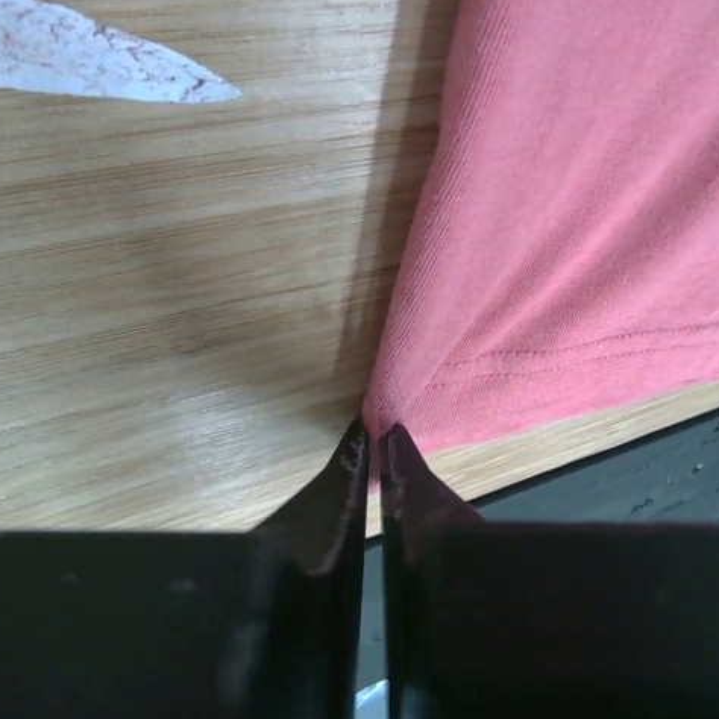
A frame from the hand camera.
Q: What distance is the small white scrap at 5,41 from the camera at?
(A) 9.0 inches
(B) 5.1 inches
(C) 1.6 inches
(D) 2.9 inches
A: D
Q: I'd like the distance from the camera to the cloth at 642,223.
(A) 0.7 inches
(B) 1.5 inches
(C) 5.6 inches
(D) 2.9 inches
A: C
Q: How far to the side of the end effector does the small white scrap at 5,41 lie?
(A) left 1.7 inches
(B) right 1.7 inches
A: A
